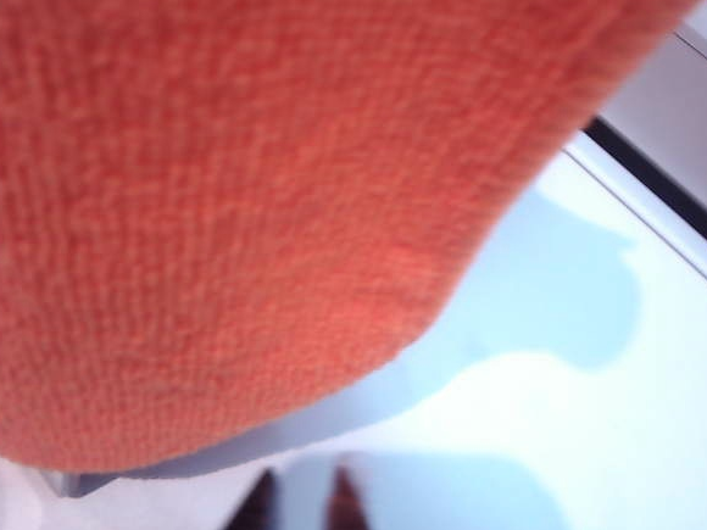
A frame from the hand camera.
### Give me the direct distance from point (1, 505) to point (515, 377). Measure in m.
0.149

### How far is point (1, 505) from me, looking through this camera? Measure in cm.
14.3

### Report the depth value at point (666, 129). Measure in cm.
23.8

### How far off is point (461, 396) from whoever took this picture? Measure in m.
0.174

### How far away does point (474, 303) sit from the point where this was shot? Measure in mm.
189

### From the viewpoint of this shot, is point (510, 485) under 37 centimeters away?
yes

